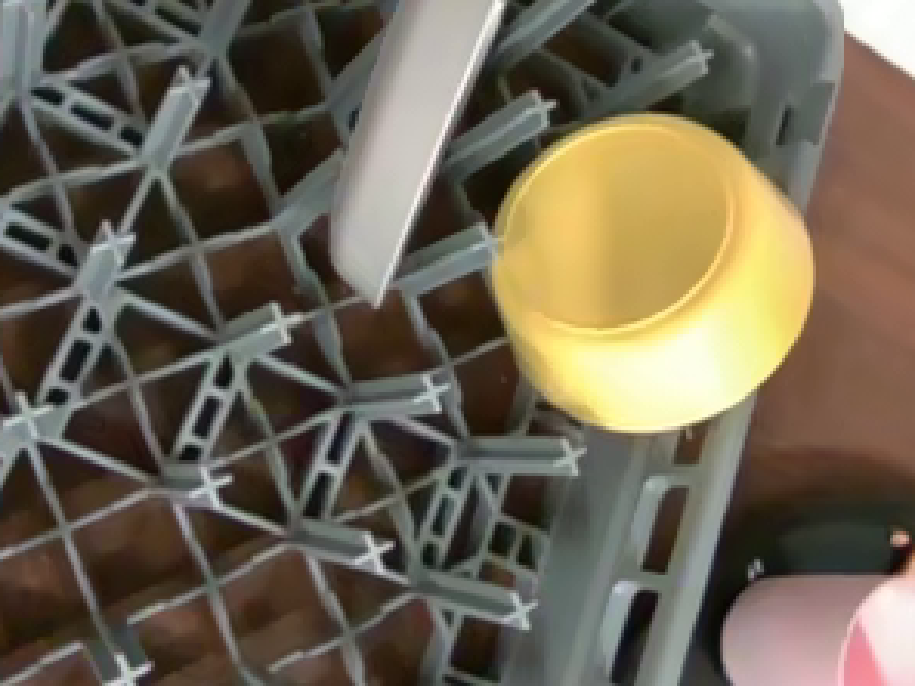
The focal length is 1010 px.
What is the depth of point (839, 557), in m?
0.482
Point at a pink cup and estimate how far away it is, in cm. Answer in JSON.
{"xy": [823, 631], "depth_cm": 37.4}
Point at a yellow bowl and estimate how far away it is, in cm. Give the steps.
Position in the image: (650, 273)
Edges: (534, 164), (756, 387)
Size in pixels = √((756 − 534)² + (387 − 164)²) = 315 px
Physical size ≈ 11.4 cm
Distance = focal length × physical size ÷ size in pixels = 1010 × 11.4 ÷ 315 = 36.6 cm
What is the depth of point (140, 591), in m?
0.354
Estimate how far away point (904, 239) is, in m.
0.543
